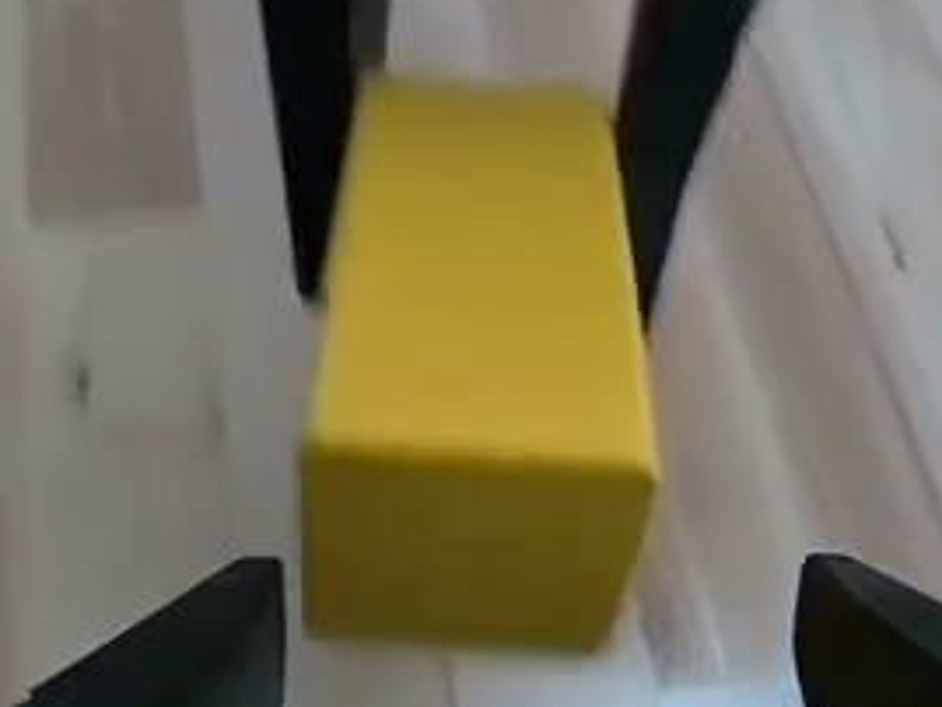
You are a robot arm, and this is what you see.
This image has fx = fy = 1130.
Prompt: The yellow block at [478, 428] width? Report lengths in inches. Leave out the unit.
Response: 1.1

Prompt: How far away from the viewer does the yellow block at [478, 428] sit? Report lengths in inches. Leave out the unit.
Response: 3.5

